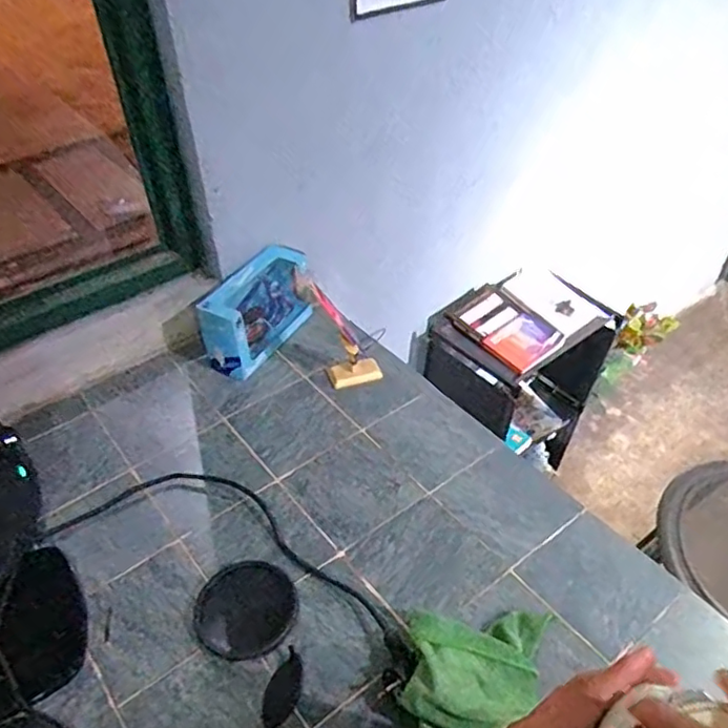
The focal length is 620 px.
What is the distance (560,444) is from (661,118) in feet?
3.33

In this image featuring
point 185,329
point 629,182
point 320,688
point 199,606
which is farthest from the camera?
point 629,182

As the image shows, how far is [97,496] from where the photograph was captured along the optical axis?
0.86 m

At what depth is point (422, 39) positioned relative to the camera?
3.851ft

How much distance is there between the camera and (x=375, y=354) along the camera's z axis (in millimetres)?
1050

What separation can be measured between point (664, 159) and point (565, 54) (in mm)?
799

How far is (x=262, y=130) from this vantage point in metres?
1.07

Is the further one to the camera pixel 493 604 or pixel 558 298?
pixel 558 298

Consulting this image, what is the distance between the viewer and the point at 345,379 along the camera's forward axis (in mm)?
1024

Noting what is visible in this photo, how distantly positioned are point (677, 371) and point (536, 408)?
1.11 meters

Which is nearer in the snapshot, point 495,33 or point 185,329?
point 185,329

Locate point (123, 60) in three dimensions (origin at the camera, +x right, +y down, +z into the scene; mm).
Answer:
(-356, -445, 960)

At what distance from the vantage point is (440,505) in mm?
831

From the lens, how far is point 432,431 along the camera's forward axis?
0.94 metres

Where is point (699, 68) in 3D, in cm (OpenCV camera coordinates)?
(97.3, -85.0, 189.9)

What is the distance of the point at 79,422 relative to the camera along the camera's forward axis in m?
0.96

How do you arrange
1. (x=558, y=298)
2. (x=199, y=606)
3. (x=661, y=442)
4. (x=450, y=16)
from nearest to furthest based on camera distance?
(x=199, y=606)
(x=450, y=16)
(x=558, y=298)
(x=661, y=442)

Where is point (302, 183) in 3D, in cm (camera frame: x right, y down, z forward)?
(-11.8, -34.1, 122.0)

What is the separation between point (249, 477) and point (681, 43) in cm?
169.6

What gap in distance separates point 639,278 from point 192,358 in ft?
6.41

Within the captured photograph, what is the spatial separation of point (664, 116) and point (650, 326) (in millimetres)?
858

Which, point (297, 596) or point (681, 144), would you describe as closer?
point (297, 596)

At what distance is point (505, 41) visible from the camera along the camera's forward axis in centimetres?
132.1
